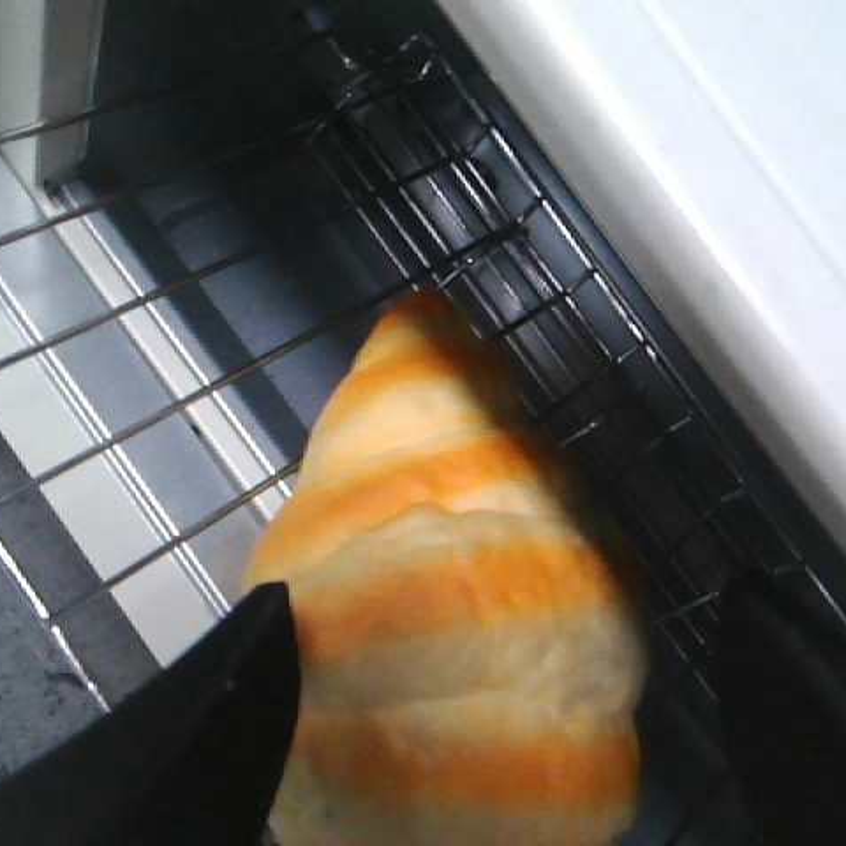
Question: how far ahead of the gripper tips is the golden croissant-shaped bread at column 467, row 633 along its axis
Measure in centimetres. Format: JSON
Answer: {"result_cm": 1.3}

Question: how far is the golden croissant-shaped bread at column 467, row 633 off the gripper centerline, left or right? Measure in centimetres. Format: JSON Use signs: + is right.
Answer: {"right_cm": -0.8}

